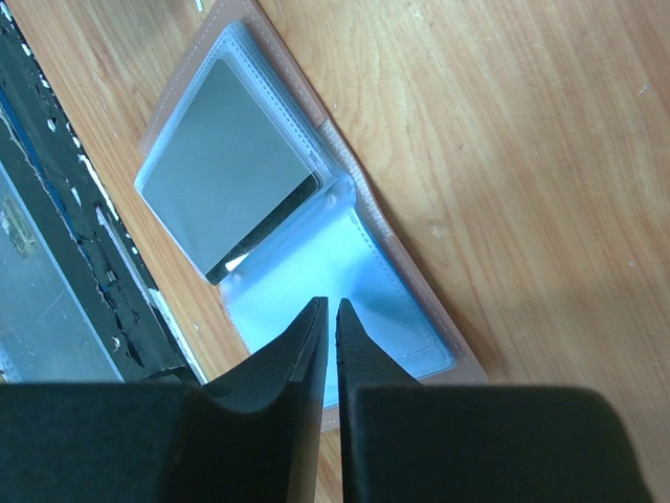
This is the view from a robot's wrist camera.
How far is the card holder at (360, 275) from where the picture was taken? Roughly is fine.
0.15 metres.
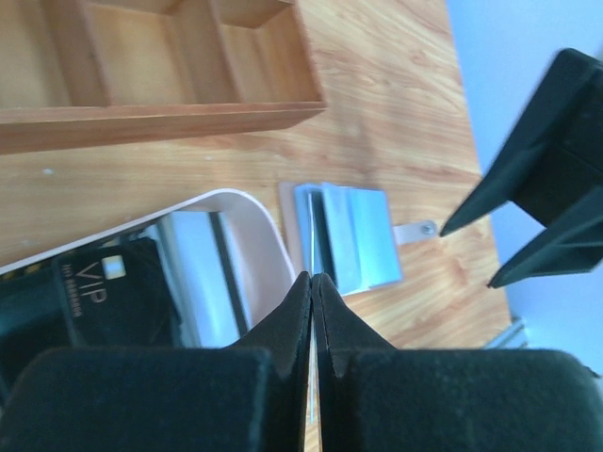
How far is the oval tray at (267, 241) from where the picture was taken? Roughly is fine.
0.28 metres.
